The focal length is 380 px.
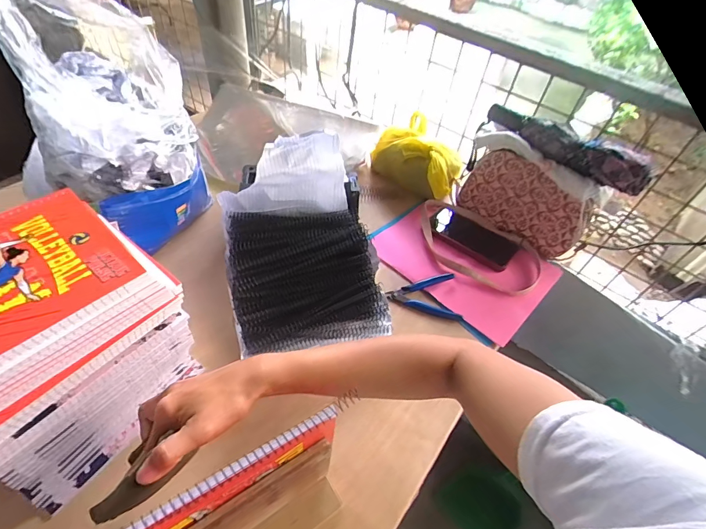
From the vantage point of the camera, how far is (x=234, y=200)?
0.623 metres

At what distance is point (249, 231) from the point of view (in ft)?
1.998

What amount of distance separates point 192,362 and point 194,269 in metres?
0.176

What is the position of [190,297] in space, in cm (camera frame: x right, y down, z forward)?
(-24.7, 5.0, 58.4)

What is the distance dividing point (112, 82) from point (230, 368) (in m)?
0.411

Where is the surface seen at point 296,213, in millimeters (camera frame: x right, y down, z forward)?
(-96, -86, 649)

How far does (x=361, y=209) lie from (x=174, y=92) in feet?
1.294

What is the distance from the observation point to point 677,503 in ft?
0.601

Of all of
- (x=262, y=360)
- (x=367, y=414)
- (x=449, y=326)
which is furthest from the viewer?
(x=449, y=326)

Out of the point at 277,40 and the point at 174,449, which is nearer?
the point at 174,449

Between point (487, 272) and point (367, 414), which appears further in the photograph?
point (487, 272)

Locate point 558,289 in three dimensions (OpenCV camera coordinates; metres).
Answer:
(0.474, 0.058, 0.882)

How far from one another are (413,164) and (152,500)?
2.138ft

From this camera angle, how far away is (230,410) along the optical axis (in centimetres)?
33.0

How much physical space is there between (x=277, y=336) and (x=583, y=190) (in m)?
0.524

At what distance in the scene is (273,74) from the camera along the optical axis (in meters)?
1.027

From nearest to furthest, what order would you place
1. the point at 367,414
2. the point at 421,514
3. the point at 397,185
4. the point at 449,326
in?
the point at 367,414 < the point at 449,326 < the point at 397,185 < the point at 421,514

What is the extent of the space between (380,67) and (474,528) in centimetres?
139.0

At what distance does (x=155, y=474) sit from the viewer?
0.978ft

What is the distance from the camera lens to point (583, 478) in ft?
0.714

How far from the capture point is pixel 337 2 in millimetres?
841

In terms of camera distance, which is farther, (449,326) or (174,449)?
(449,326)

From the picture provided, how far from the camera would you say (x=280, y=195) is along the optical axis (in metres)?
0.620
